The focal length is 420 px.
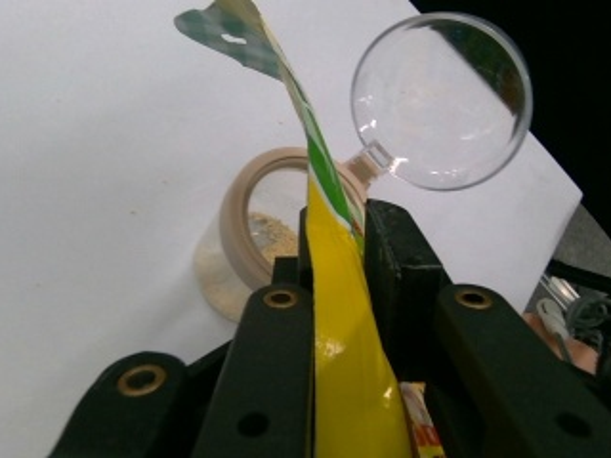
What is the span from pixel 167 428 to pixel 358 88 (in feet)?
0.569

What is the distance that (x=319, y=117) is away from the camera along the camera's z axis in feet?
1.139

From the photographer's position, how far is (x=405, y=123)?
20.1 cm

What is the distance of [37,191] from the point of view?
0.243 metres

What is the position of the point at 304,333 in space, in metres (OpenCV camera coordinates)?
(0.000, 0.017, 0.067)

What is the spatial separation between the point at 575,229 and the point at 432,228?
1.400 m

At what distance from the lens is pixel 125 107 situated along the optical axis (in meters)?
0.282

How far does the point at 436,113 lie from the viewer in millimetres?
192

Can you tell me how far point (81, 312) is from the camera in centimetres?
23.2

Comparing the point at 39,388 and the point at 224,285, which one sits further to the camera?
the point at 224,285

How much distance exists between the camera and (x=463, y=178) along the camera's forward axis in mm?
193

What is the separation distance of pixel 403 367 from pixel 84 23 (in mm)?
321

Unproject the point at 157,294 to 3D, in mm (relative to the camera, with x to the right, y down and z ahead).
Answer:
(-89, 40, 251)

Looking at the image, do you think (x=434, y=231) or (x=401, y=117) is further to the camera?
(x=434, y=231)

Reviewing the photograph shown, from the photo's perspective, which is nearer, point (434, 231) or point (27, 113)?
point (27, 113)

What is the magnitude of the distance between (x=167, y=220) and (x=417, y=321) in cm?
21.9

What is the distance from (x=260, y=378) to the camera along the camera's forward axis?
2.25 inches
